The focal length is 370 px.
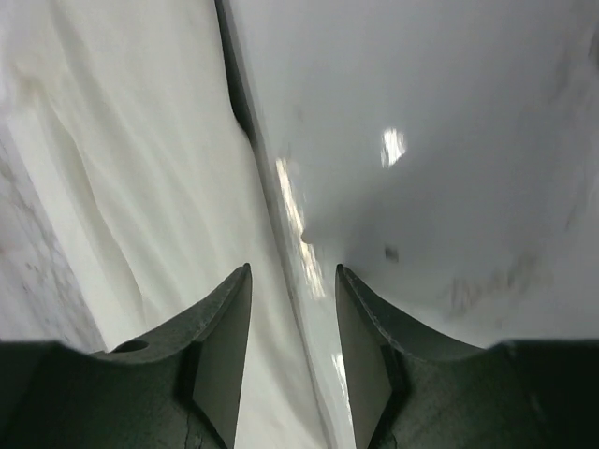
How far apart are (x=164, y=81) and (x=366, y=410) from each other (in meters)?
0.160

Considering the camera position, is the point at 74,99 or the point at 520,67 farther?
the point at 74,99

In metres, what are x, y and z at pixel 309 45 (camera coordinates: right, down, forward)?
(0.004, -0.062, 0.125)

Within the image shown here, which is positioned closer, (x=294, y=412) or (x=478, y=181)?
(x=478, y=181)

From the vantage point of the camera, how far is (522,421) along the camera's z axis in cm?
3.3

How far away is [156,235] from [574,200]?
197 mm

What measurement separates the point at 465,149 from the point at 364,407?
79 mm

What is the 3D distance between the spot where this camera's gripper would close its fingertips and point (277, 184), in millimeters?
39

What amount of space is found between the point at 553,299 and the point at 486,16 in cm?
8.5

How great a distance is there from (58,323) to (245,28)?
0.411 meters

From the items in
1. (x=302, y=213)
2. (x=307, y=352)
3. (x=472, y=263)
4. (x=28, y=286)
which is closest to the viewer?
(x=472, y=263)

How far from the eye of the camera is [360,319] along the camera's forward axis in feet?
0.305

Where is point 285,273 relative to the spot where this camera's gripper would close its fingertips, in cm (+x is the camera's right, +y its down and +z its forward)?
(-0.4, 0.2, 2.4)

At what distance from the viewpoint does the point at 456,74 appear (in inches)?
4.07

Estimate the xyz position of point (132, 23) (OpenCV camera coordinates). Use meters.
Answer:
(-0.077, -0.093, 0.168)

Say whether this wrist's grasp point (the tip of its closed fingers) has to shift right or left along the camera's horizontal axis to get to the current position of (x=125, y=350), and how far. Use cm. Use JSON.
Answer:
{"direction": "left", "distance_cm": 3.2}

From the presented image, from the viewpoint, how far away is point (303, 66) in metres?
0.129

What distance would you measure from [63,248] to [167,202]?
0.180m

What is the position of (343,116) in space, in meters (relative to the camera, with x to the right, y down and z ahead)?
(0.016, -0.038, 0.128)

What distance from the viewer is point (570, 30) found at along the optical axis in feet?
0.286

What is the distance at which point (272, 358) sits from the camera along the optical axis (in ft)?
0.664

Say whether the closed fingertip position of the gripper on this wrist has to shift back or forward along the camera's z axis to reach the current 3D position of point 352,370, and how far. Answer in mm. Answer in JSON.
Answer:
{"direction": "back", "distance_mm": 40}

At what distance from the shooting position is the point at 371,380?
8.2 centimetres

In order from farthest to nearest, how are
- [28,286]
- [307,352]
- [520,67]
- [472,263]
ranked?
[28,286], [307,352], [472,263], [520,67]

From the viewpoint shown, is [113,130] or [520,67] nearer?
[520,67]

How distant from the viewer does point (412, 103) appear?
4.46 inches

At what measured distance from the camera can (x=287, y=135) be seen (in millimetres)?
143
